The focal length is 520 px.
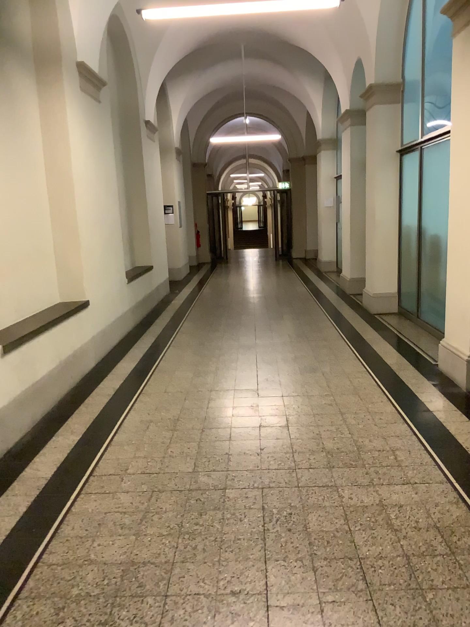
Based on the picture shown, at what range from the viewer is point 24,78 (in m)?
4.47

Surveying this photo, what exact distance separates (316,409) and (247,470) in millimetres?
1043

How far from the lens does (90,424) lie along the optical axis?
3852 millimetres

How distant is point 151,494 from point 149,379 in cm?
201

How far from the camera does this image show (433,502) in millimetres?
2627

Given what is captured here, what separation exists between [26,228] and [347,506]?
11.1ft

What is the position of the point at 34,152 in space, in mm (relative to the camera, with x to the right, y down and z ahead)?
(-1730, -1340, 4504)

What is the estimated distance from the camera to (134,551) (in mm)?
2354

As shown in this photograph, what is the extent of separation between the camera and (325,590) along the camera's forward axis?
2066 mm

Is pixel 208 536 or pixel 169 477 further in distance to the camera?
pixel 169 477

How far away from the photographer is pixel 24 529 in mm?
2557

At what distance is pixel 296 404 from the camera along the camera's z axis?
4.04m

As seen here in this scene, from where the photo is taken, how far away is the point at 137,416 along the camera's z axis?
3.92 metres

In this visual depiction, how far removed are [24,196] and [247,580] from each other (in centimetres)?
354

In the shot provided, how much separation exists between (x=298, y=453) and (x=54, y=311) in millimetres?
2583

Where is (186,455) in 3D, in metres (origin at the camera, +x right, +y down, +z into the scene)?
(-0.30, 0.94, 3.27)

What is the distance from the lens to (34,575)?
2.24 metres

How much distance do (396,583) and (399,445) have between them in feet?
4.09

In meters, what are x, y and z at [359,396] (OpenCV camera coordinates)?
(1.00, 0.72, 4.12)
